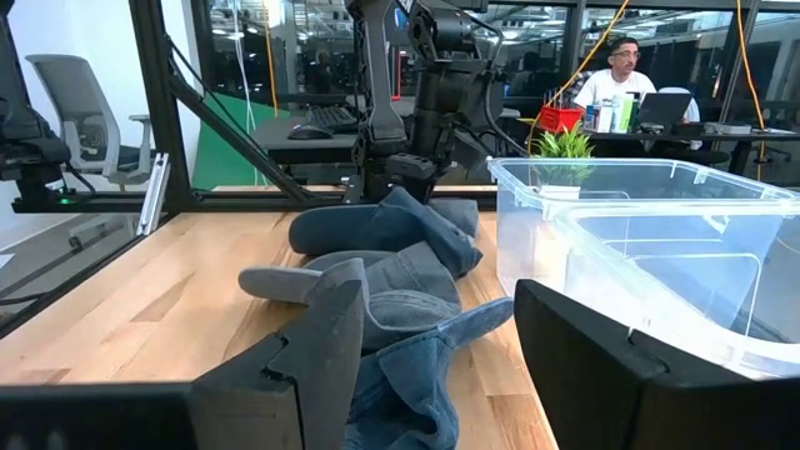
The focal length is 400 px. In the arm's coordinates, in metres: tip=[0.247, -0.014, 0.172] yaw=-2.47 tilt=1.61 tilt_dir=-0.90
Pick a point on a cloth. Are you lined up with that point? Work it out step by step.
Cloth: pixel (384, 226)
Spot straight below the gripper: below the image
Gap right in the image ≈ -0.038 m
Gap up in the image ≈ 0.360 m
Image right, in the arm's axes = (cos(yaw), sin(yaw)) = (cos(-2.47), sin(-2.47)) = (-0.783, -0.622)
Image up, in the arm's axes = (-sin(yaw), cos(yaw)) = (0.622, -0.783)
Move = gap right × image right + gap up × image up = -0.038 × (-0.783, -0.622) + 0.360 × (0.622, -0.783) = (0.254, -0.258) m
New position = tip + move = (0.247, -0.014) + (0.254, -0.258) = (0.501, -0.272) m
Length of the move = √(0.254² + (-0.258)²) = 0.362 m
Lined up (within 0.02 m)? 0.362 ≥ 0.02, so no
